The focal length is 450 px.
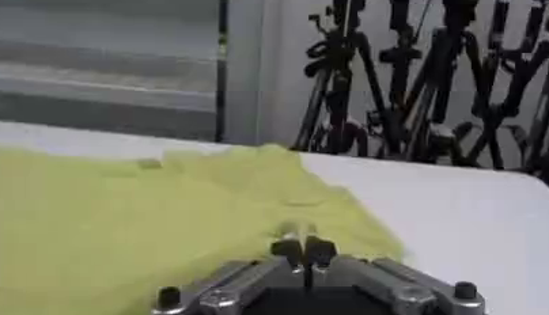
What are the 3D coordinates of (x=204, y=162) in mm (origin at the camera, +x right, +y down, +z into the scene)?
(-78, 5, 510)

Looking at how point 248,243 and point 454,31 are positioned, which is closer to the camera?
point 248,243

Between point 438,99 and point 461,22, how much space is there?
0.637 ft

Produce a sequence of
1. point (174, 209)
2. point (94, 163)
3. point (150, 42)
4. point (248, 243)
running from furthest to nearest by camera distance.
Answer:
point (150, 42) > point (94, 163) > point (174, 209) > point (248, 243)

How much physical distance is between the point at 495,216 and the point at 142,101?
80.5 centimetres

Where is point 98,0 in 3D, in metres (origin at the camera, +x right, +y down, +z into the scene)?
(-0.520, -0.464, 1.343)

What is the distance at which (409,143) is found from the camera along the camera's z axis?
42.73 inches

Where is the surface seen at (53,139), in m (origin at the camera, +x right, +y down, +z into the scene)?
(-0.269, -0.022, 0.557)

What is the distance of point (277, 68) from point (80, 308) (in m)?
1.265

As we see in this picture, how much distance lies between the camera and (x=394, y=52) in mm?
1025

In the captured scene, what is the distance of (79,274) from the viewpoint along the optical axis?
0.320m

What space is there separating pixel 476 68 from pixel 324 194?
851mm

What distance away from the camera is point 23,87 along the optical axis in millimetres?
1060

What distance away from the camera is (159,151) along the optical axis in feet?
1.777

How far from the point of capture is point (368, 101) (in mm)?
1438

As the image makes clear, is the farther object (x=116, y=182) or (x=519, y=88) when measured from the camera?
(x=519, y=88)

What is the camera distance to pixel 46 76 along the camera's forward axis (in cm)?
109.7

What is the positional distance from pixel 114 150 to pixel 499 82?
125.4 cm

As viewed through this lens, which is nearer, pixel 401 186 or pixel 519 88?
pixel 401 186

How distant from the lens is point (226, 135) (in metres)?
1.034

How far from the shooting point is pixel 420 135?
109.6 cm

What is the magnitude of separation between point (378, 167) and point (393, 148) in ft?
1.988

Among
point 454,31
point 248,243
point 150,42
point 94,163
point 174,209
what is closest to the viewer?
point 248,243
